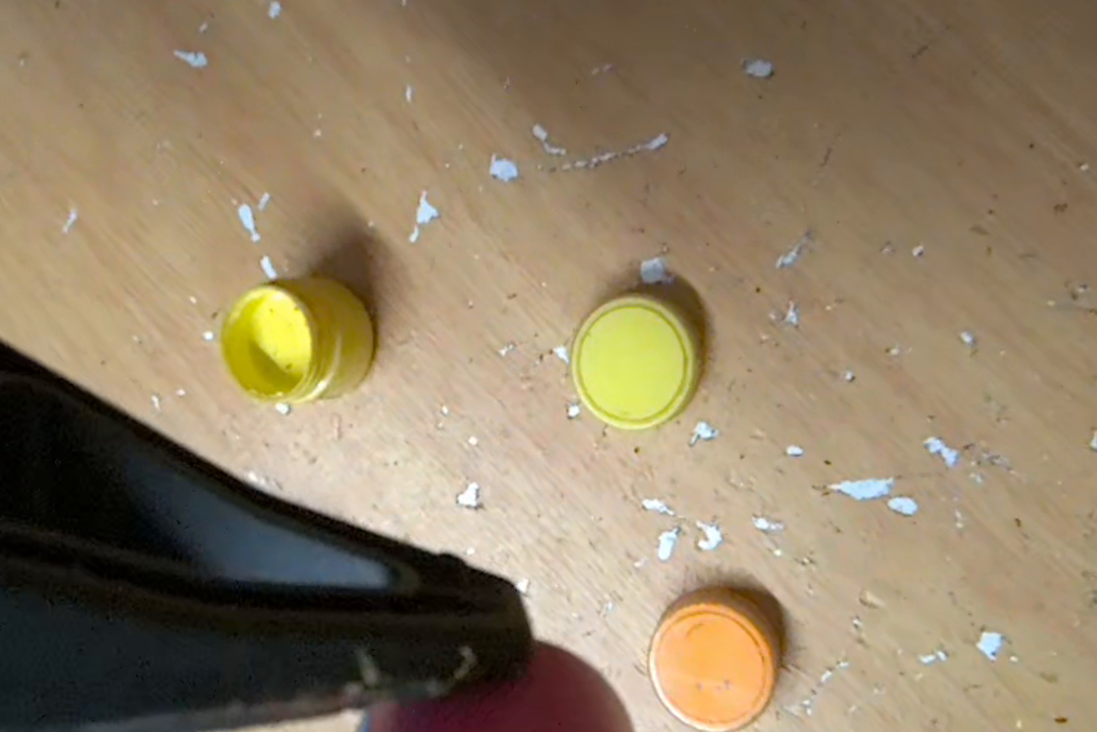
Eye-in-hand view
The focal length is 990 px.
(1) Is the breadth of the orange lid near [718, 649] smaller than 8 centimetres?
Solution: yes
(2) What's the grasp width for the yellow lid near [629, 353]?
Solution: My estimate is 3 centimetres.
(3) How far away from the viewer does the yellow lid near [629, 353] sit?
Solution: Approximately 25 centimetres.
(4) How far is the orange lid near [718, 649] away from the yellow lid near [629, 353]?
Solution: Roughly 7 centimetres in a straight line.
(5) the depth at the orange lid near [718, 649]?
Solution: Approximately 26 centimetres.
